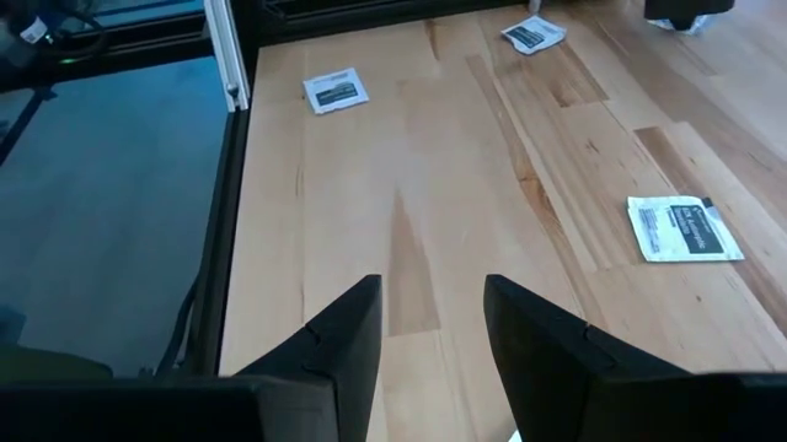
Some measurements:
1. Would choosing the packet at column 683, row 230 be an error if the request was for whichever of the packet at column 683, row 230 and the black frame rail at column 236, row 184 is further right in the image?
no
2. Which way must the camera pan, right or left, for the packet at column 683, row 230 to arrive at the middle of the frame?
right
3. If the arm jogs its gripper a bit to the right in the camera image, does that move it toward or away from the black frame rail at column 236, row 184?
away from
